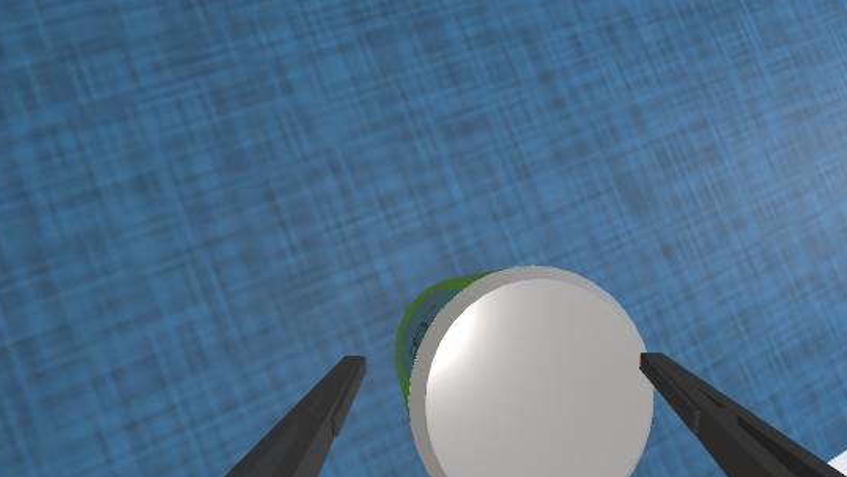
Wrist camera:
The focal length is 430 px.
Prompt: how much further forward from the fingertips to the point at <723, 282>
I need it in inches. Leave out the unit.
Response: 6

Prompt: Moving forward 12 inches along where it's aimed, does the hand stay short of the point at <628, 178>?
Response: No

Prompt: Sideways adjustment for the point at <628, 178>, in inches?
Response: right: 3

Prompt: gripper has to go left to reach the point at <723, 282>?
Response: No

